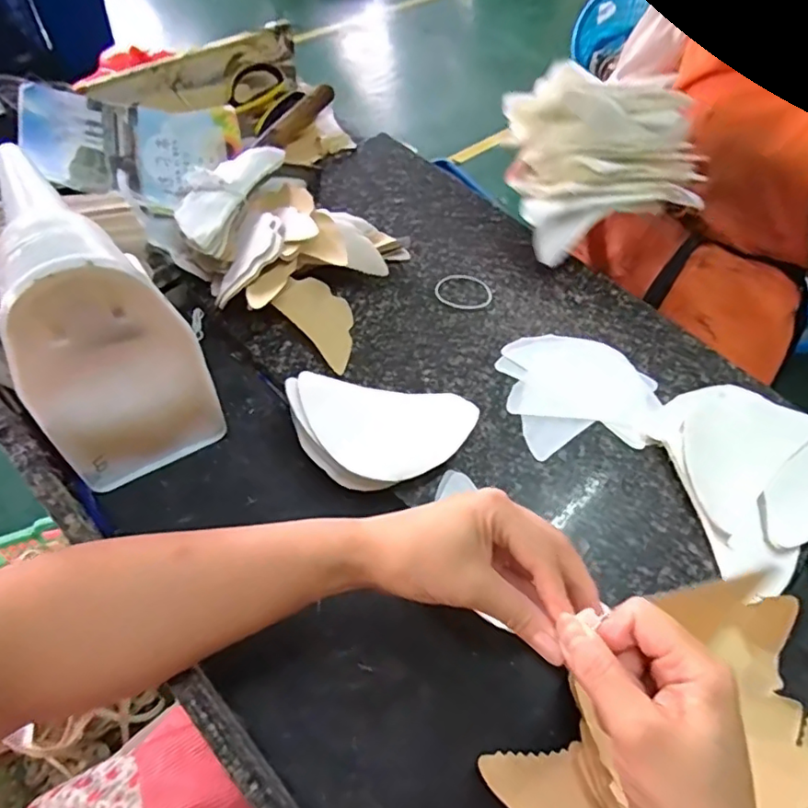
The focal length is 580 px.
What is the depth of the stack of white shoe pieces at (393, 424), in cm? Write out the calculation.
Endpoints: (284, 387), (479, 417)
Real size ≈ 16.4 cm
Apparent size = √((479 − 284)² + (417 − 387)²) = 197 px
Depth = focal length × real size / apparent size = 580 × 16.4 / 197 = 48.3 cm
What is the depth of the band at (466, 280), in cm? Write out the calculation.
Endpoints: (433, 289), (493, 295)
Real size ≈ 6.2 cm
Apparent size = √((493 − 433)² + (295 − 289)²) = 60 px
Depth = focal length × real size / apparent size = 580 × 6.2 / 60 = 59.9 cm
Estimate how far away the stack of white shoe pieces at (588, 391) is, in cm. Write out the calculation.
Endpoints: (505, 404), (661, 404)
Real size ≈ 14.4 cm
Apparent size = 661 − 505 = 156 px
Depth = focal length × real size / apparent size = 580 × 14.4 / 156 = 53.5 cm
